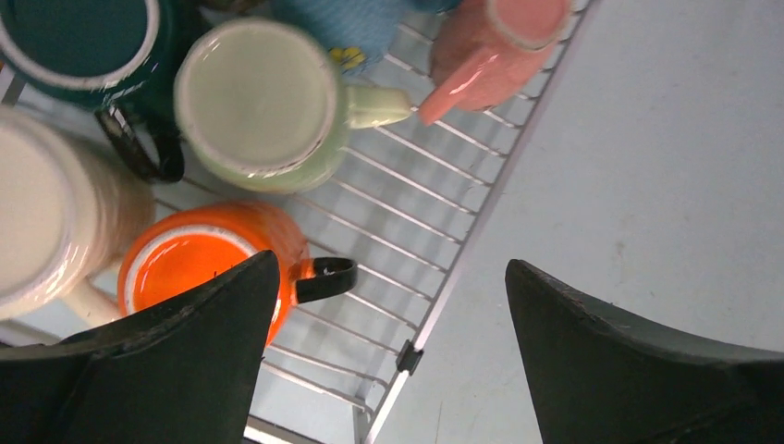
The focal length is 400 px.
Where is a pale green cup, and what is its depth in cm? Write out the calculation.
Location: (268, 108)
Edge pixels: (239, 186), (320, 47)
Apparent size = √((320 - 239)² + (186 - 47)²) = 161 px
Physical size ≈ 7.8 cm
Depth = focal length · physical size / apparent size = 400 · 7.8 / 161 = 19.4 cm
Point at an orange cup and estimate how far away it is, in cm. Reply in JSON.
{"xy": [205, 238], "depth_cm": 19.0}
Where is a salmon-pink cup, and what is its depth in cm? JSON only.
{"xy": [496, 41], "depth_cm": 20.2}
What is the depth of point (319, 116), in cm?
19.0
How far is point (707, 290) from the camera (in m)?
0.370
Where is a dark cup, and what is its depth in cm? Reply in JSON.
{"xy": [96, 51], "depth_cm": 17.8}
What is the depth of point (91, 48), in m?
0.178
